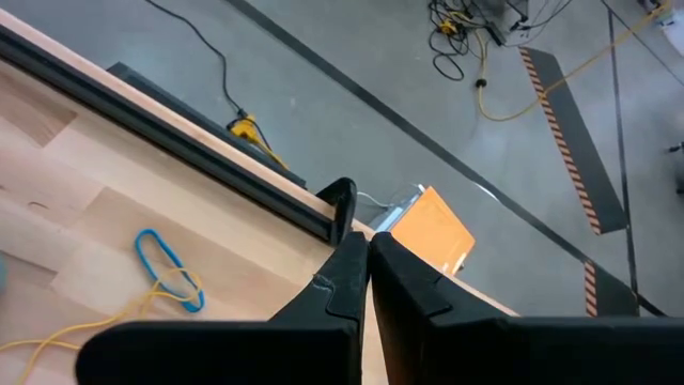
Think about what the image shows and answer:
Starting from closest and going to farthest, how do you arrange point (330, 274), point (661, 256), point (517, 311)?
point (330, 274) → point (517, 311) → point (661, 256)

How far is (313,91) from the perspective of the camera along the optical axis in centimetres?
153.7

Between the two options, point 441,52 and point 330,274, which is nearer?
point 330,274

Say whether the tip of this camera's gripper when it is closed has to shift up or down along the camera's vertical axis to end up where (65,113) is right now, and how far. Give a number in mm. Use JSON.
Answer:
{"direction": "up", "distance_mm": 85}

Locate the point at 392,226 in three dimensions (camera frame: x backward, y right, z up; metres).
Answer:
(-1.231, 0.185, -0.126)

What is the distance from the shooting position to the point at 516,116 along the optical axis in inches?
89.92

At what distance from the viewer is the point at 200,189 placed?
33.1cm

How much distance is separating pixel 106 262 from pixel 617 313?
8.925 feet

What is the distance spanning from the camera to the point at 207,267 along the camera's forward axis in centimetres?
31.1

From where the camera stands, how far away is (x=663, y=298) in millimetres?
2419

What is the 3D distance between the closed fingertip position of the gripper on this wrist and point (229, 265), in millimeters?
245

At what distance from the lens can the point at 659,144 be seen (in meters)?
3.33

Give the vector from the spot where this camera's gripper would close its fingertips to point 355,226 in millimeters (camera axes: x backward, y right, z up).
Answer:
(-267, 6, -20)

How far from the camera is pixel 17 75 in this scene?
0.29 meters

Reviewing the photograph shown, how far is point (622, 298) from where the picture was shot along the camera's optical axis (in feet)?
7.16

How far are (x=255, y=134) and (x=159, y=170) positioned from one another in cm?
102.3

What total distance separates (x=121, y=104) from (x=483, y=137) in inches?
79.65

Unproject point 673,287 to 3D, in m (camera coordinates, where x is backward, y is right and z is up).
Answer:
(-2.544, 2.462, -0.715)

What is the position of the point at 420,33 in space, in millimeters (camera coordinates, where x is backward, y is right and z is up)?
(-2072, 481, 937)

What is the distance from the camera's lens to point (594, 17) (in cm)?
361.6

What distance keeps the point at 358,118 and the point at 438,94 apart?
2.030 feet

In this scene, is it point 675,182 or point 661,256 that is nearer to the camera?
point 661,256

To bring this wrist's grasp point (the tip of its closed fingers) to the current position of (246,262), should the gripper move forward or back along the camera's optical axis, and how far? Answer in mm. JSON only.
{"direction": "forward", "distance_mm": 220}

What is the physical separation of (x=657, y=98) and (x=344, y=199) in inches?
192.78

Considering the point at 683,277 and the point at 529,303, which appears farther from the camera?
the point at 683,277

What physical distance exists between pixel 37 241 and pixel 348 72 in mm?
1569

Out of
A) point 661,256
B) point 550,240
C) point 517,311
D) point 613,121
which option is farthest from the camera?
point 613,121
